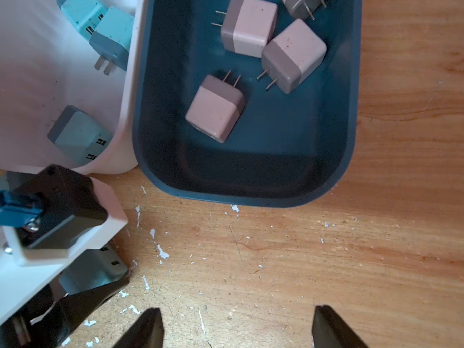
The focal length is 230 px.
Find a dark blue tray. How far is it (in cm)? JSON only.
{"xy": [282, 159], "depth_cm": 22.4}
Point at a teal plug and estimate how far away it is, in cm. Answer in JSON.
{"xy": [82, 8], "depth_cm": 24.0}
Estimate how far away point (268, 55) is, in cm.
20.7
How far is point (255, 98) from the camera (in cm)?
23.4
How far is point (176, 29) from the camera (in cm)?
22.5
